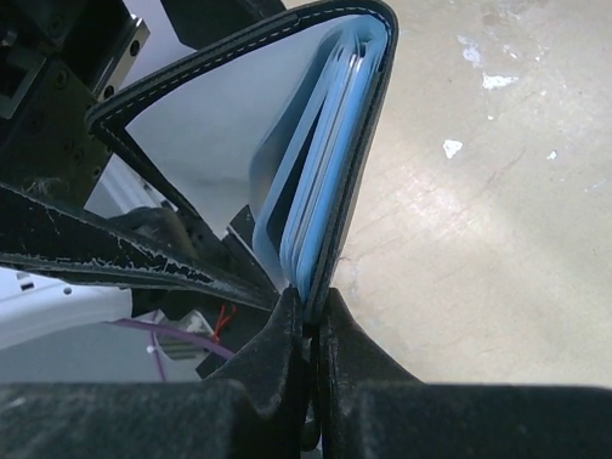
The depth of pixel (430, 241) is 43.3 centimeters.
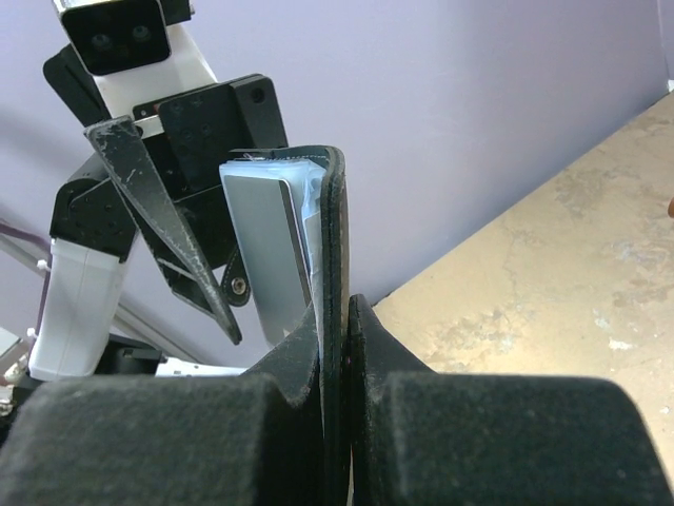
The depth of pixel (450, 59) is 64.2 centimeters.
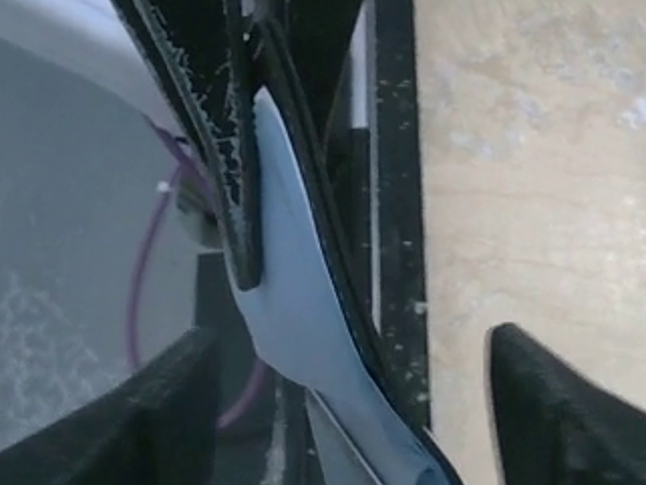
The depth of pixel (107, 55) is 38.7 centimeters.
